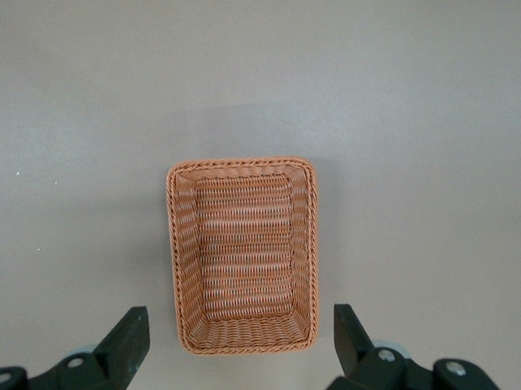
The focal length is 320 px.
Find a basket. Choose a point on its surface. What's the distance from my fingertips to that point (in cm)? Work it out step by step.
Where the fingertips would meet: pixel (241, 310), depth: about 16.4 cm
Basket: pixel (242, 213), depth: about 57.0 cm
Ahead = object depth - fingertip depth = 57.0 - 16.4 = 40.6 cm
Right of the fingertips: about -2.4 cm
Down from the fingertips: about -2.9 cm
Straight-line distance = sqrt(ahead^2 + right^2 + down^2) = sqrt(40.6^2 + (-2.4)^2 + (-2.9)^2) = 40.8 cm
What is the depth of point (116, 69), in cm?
54.3
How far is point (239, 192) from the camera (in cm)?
56.5
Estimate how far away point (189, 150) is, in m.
0.56
